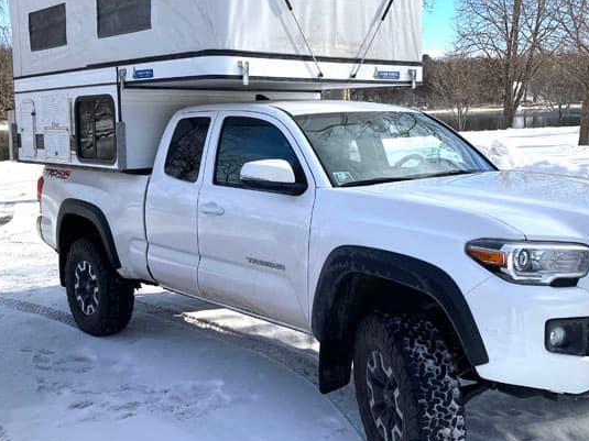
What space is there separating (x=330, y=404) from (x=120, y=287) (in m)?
2.21

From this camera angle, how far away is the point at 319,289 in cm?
359

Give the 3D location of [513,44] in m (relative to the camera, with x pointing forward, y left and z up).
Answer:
(30.91, -10.15, 8.16)

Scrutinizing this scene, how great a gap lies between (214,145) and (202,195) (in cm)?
35

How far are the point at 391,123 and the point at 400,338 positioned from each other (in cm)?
172

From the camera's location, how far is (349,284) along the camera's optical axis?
11.6 ft

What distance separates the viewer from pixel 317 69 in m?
4.86

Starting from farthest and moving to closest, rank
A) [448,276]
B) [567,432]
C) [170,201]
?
[170,201] > [567,432] > [448,276]

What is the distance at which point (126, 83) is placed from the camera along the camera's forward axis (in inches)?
199

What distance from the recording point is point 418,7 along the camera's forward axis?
5650mm

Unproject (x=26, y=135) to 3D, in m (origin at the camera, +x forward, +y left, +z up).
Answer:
(6.30, 2.46, 0.78)

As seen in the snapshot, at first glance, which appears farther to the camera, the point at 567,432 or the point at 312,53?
the point at 312,53

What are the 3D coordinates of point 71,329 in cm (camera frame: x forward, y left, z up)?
(594, 191, -93)

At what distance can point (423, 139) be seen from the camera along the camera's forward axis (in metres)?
4.43

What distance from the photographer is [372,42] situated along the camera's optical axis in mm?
5272

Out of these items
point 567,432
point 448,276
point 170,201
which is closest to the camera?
point 448,276

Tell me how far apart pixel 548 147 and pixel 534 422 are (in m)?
20.4

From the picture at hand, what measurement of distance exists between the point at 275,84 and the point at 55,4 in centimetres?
230

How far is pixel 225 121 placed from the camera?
4611 millimetres

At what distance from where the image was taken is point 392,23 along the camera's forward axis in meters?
5.41

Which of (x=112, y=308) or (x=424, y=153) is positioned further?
(x=112, y=308)

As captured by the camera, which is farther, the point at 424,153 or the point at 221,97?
the point at 221,97

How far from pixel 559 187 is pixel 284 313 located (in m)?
1.69
